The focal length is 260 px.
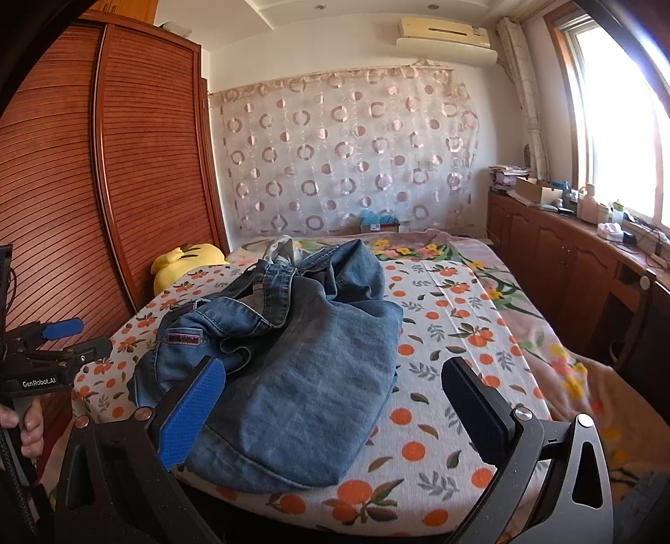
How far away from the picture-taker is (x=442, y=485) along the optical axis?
14.9 cm

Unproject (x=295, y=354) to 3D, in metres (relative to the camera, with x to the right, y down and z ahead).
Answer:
(-0.034, 0.060, 0.223)

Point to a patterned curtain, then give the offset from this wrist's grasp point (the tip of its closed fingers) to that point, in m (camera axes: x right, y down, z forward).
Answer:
[344,155], offset (0.083, -1.067, 1.747)

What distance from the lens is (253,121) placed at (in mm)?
1813

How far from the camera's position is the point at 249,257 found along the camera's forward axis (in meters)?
1.25

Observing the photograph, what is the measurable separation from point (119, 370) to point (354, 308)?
0.36m

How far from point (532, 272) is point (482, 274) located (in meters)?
0.69

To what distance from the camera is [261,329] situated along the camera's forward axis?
27.8 cm

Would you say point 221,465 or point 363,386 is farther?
point 363,386

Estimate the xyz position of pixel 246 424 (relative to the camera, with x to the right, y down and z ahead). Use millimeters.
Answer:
(-71, 113, 184)

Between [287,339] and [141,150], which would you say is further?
[141,150]

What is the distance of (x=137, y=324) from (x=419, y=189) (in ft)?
6.66

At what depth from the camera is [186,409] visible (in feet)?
0.24

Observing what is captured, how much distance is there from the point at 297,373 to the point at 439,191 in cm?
205.4

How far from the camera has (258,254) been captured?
1292 millimetres

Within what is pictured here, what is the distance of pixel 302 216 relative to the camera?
7.054 feet

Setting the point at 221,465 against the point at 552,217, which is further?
the point at 552,217

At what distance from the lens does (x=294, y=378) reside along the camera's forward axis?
0.21m
